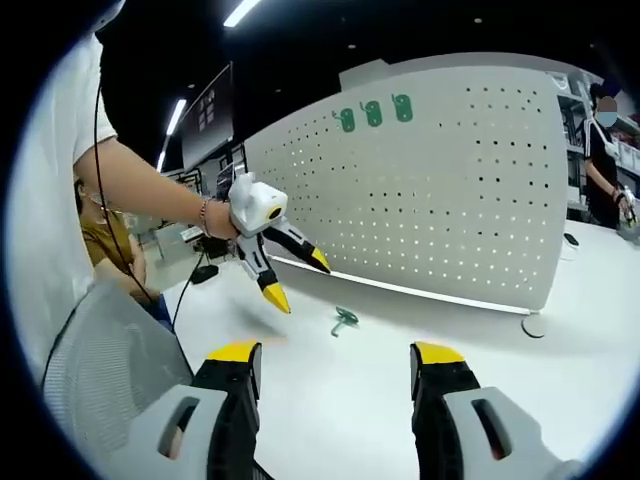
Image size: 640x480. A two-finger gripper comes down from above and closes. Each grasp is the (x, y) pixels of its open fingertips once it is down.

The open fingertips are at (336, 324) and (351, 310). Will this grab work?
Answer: Yes

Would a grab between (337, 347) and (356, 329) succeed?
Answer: No

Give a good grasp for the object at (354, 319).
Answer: [[335, 326], [357, 311]]

